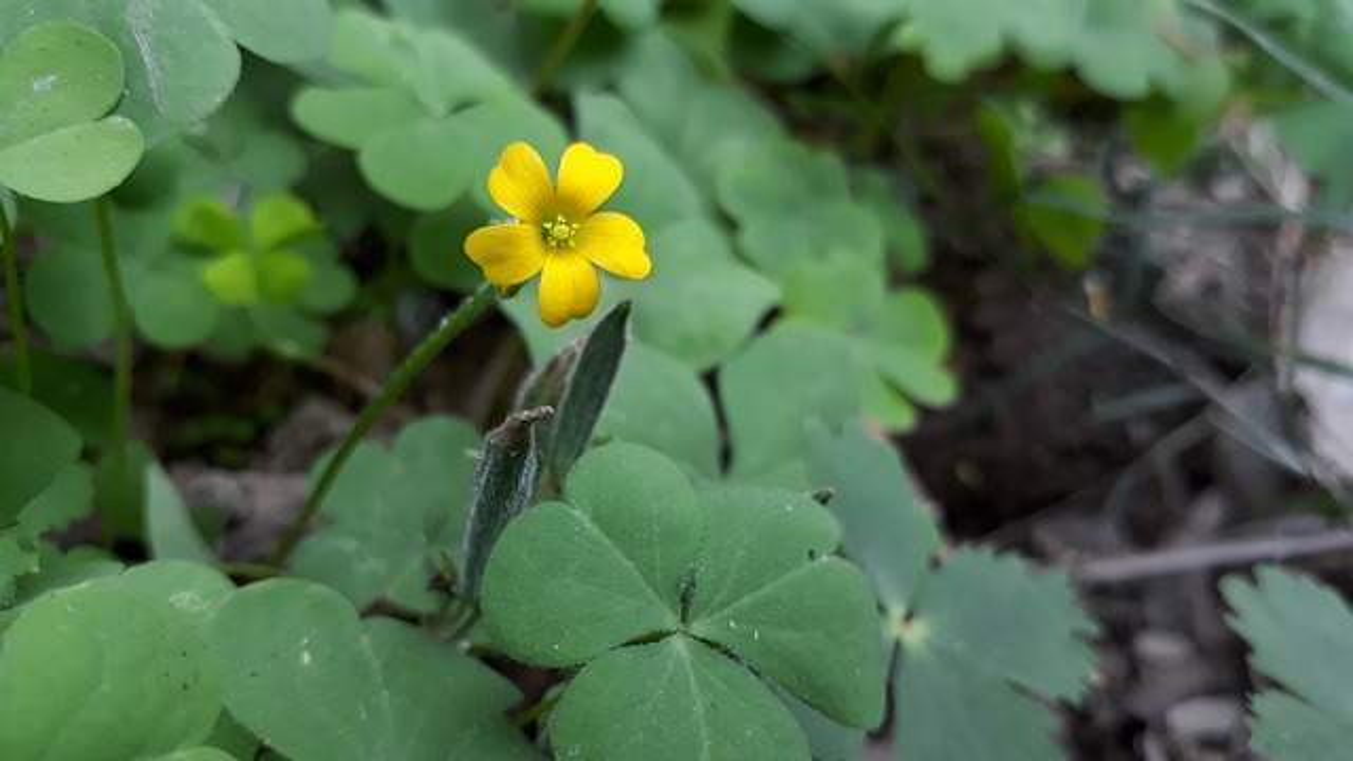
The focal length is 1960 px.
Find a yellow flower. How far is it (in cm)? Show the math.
Pixel: (559, 229)
Endpoints: (512, 144), (595, 307)
Size in pixels = sqrt((595 - 512)**2 + (307 - 144)**2) = 183 px
Actual size ~ 1.2 cm
Depth = focal length * actual size / size in pixels = 1960 * 1.2 / 183 = 12.9 cm
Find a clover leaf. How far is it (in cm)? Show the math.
Pixel: (419, 110)
Endpoints: (305, 87), (557, 153)
Size in pixels = sqrt((557 - 305)**2 + (153 - 87)**2) = 260 px
Actual size ~ 2.2 cm
Depth = focal length * actual size / size in pixels = 1960 * 2.2 / 260 = 16.6 cm
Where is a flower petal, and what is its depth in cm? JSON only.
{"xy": [508, 252], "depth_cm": 12.3}
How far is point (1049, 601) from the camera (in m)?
0.160
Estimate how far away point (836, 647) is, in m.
0.130
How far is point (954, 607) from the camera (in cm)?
15.8
